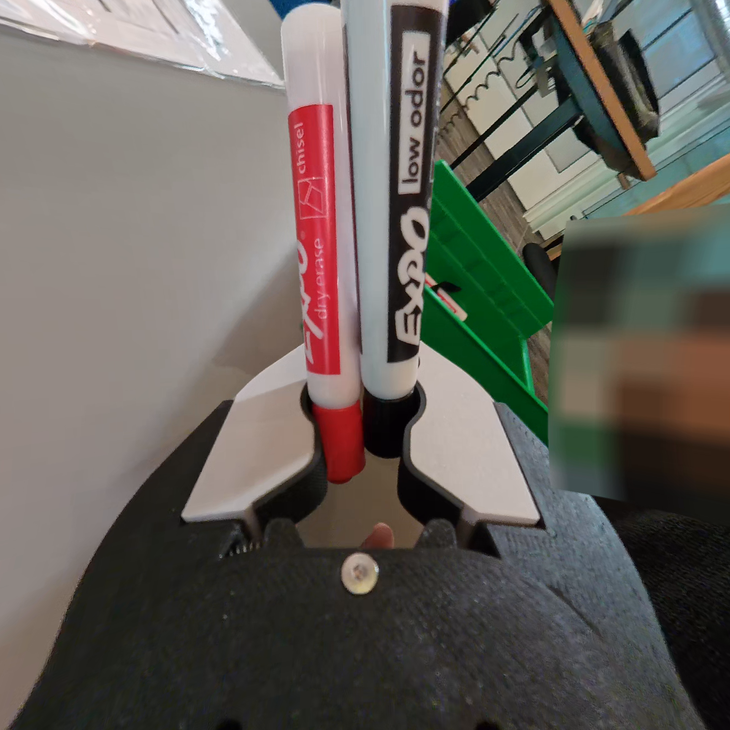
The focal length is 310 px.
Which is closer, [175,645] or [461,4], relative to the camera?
[175,645]

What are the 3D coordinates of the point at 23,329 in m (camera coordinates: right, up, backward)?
(-0.148, 0.015, -0.132)

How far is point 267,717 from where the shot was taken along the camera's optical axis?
0.121 feet

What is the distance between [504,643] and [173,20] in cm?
45.7

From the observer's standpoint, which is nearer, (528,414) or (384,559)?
(384,559)

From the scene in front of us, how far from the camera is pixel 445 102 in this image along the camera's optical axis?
3963mm

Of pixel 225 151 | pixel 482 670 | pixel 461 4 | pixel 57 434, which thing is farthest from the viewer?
pixel 461 4

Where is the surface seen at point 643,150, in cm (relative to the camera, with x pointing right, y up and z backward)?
(96.2, 74.1, -105.8)

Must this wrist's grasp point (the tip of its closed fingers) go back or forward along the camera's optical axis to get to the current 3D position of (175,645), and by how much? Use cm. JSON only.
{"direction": "back", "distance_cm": 10.2}

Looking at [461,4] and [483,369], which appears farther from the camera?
[461,4]

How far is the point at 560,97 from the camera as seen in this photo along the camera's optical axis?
1.32 metres

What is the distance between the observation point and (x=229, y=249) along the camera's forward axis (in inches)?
8.69

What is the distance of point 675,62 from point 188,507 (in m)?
6.69

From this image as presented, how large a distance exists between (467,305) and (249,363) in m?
0.31

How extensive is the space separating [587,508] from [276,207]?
0.30 metres

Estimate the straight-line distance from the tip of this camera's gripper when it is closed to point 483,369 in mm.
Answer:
107

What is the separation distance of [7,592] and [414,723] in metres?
0.15

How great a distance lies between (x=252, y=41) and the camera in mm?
350

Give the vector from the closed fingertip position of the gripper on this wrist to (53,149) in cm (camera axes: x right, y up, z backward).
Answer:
(-16.9, 10.9, -2.4)

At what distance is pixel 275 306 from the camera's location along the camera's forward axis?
229mm

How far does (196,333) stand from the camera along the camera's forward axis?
18.2cm

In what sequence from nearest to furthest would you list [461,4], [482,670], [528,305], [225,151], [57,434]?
[482,670] → [57,434] → [225,151] → [528,305] → [461,4]

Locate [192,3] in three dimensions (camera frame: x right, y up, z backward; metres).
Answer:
(-0.170, 0.356, -0.302)

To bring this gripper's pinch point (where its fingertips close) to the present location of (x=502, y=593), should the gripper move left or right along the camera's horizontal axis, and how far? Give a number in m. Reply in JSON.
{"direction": "right", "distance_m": 0.023}

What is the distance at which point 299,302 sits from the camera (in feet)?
0.80

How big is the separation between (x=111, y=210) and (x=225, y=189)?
0.287ft

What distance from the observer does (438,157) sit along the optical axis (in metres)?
3.15
